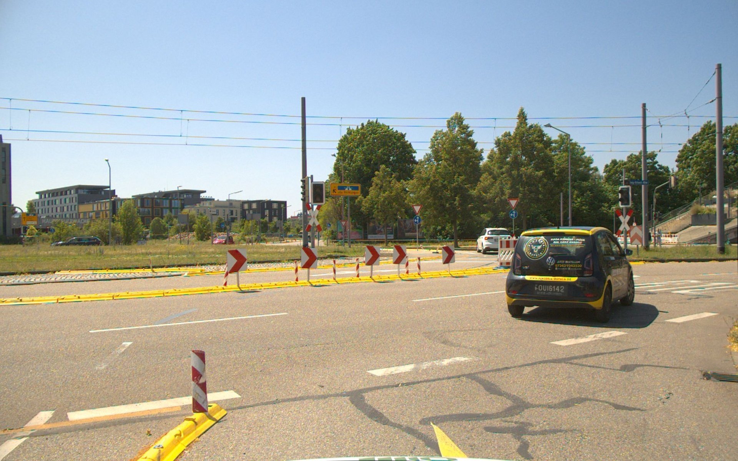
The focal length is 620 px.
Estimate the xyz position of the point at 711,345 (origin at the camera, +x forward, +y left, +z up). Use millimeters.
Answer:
(8071, -4377, -1475)

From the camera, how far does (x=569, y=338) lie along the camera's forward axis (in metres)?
8.59

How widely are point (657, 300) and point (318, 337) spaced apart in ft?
25.1

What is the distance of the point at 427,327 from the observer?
9413mm

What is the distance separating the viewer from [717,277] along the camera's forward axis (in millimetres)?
18540

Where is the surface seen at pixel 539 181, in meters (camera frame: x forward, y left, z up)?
(56.05, -14.90, 3.86)

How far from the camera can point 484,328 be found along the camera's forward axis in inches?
369

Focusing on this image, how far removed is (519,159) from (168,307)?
48.8 m

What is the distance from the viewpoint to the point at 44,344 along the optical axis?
824 centimetres

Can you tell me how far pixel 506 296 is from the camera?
9.47 metres

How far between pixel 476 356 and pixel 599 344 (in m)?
1.94

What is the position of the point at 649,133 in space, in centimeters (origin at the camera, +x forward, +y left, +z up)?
(3759, -1664, 536)

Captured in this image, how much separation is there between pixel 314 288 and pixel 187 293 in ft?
10.2

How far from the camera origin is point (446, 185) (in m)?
62.4

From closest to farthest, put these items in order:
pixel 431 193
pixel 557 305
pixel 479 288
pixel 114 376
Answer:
1. pixel 114 376
2. pixel 557 305
3. pixel 479 288
4. pixel 431 193

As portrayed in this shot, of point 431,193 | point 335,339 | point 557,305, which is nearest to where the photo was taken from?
point 335,339

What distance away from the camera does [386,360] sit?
23.4ft

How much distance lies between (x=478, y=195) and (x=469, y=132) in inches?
277

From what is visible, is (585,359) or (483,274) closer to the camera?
(585,359)

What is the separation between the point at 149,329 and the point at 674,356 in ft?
23.6

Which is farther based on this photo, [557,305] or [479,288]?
[479,288]

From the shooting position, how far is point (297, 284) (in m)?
15.4
